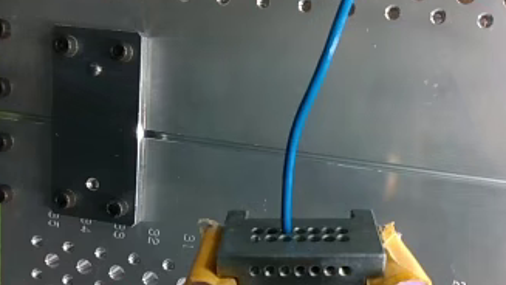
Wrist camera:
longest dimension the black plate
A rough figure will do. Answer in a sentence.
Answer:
Taking its longest dimension, the black plate measures about 10 cm.
